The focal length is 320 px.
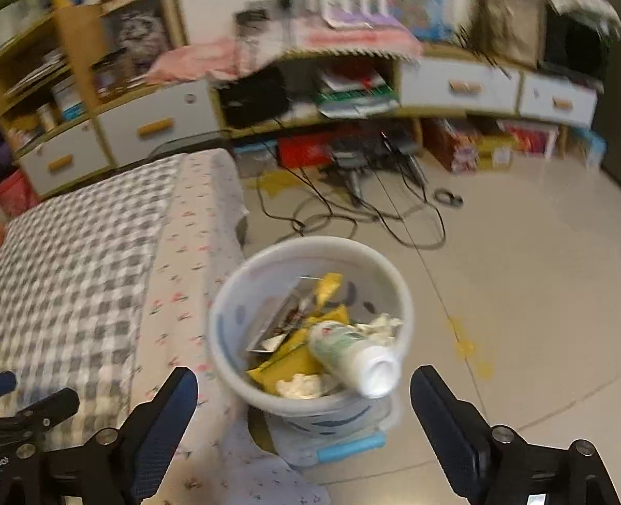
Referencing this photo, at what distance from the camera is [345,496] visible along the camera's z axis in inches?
14.93

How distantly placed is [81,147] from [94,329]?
852 millimetres

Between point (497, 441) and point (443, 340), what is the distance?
1.810ft

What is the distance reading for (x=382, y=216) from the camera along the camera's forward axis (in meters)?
0.84

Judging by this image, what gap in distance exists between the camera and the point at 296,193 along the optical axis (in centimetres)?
95.0

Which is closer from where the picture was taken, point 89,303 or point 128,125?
point 89,303

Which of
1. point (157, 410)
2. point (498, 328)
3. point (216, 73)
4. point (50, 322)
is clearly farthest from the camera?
point (216, 73)

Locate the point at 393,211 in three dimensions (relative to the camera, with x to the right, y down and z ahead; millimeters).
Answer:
(227, -116, 851)

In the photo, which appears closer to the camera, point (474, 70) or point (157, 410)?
point (157, 410)

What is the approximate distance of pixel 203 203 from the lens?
0.42 metres

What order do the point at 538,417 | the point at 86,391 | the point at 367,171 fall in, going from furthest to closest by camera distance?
1. the point at 367,171
2. the point at 538,417
3. the point at 86,391

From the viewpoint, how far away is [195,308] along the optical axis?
0.28 m

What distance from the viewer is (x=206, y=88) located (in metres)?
0.77

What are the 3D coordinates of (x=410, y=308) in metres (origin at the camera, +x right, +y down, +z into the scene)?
(0.085, 0.047, 0.259)

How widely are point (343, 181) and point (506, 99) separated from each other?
0.67m

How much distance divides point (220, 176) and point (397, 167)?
2.209 feet

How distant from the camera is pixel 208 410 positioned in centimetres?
21.3

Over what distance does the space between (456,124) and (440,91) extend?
0.15 m

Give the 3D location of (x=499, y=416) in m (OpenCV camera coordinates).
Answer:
(0.336, 0.276, 0.434)

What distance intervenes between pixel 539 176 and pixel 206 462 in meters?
1.31

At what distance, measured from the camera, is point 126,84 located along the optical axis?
0.81 metres

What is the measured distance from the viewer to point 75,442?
0.584ft

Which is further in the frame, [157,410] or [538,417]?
[538,417]
